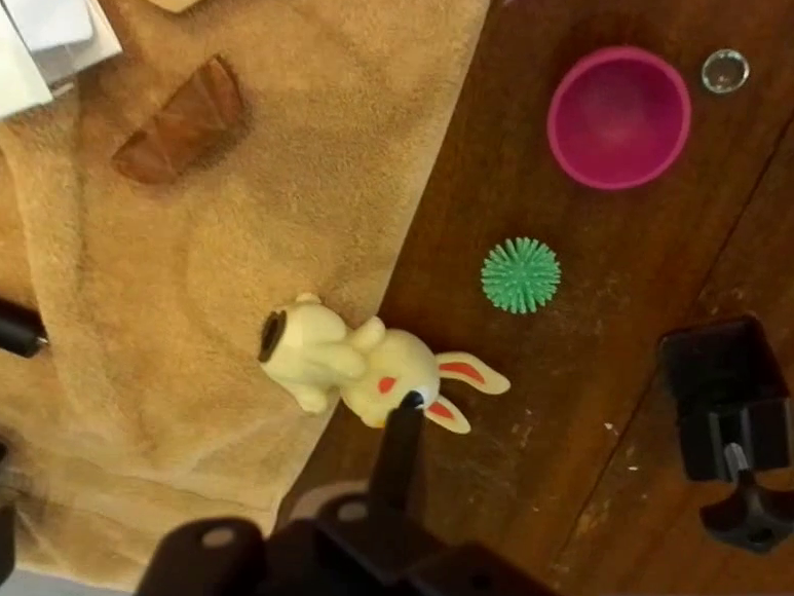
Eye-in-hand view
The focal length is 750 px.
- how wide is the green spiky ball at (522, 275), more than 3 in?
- no
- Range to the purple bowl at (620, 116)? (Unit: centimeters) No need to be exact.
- roughly 34 cm
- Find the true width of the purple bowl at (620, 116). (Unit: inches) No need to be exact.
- roughly 2 in
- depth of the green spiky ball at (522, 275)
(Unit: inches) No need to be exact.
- roughly 14 in
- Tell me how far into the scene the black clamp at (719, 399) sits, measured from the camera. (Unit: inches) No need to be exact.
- roughly 15 in
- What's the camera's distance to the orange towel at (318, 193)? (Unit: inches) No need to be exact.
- roughly 15 in
